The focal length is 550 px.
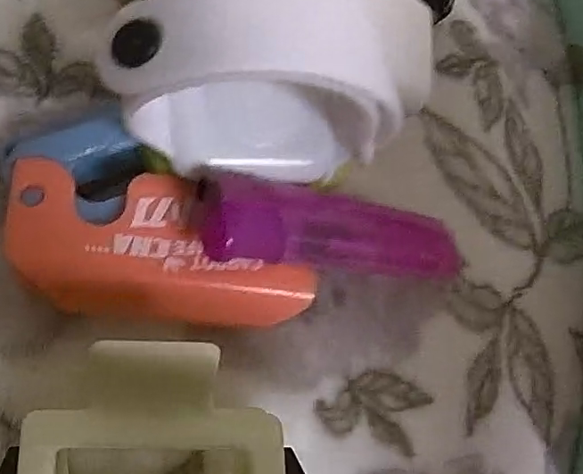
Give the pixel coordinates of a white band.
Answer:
(273, 64)

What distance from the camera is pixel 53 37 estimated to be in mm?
142

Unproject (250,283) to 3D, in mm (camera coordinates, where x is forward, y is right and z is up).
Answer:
(118, -9, -10)

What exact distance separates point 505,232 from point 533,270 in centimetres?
1.6

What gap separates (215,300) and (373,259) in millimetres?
39

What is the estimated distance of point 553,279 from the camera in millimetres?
178

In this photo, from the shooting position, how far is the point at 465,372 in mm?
156

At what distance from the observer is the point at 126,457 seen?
9.7 cm

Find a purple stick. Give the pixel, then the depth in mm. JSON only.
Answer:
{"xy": [336, 236], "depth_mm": 122}

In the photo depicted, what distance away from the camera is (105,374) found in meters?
0.09

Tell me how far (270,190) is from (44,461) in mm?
70

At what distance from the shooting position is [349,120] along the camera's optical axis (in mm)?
111

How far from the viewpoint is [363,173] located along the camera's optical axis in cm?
16.1

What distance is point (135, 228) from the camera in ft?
0.37

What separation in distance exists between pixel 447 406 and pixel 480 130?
0.09 meters

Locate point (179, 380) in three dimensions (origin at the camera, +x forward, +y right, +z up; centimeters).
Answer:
(9.7, -2.0, -2.6)

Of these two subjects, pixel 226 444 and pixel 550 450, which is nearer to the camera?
pixel 226 444

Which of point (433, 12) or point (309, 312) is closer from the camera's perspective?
point (309, 312)

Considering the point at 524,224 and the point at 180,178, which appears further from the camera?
the point at 524,224
